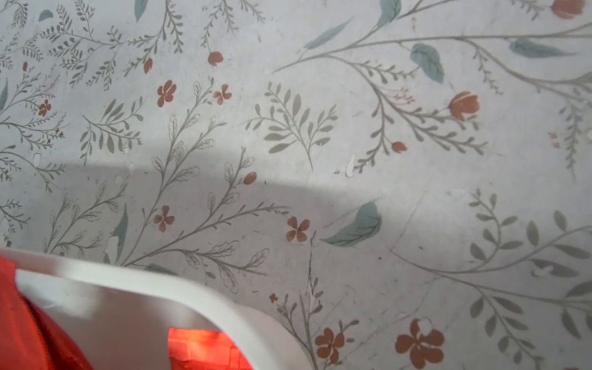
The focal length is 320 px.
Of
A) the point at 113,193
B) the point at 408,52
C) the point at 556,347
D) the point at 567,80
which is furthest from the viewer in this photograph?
the point at 113,193

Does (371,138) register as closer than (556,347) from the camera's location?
No

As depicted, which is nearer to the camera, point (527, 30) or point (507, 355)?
point (507, 355)

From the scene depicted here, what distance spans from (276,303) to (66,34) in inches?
11.36

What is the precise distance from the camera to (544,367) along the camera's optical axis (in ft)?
0.34

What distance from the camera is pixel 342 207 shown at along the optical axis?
0.15m

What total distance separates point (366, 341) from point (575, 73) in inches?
5.02

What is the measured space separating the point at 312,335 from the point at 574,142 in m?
0.12

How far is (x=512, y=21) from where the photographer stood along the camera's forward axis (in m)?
0.14

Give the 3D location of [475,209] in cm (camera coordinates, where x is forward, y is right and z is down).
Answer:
(12.6, 7.1, 1.0)

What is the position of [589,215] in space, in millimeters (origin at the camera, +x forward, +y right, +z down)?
(112, 104, 10)

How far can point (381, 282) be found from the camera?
130 mm

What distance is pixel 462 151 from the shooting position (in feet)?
0.44

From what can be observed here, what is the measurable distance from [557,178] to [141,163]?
0.702 ft

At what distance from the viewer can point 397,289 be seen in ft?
0.42

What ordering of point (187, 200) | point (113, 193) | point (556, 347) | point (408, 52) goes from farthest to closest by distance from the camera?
point (113, 193) → point (187, 200) → point (408, 52) → point (556, 347)

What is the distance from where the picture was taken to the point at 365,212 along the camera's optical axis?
0.14 m

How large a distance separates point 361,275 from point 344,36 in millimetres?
115

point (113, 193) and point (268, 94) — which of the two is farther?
point (113, 193)

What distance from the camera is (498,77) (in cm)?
13.9

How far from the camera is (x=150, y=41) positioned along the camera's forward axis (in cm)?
23.8

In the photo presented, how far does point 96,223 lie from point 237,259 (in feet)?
0.36

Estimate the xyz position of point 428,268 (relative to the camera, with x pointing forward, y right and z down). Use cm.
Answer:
(12.6, 5.3, 3.2)
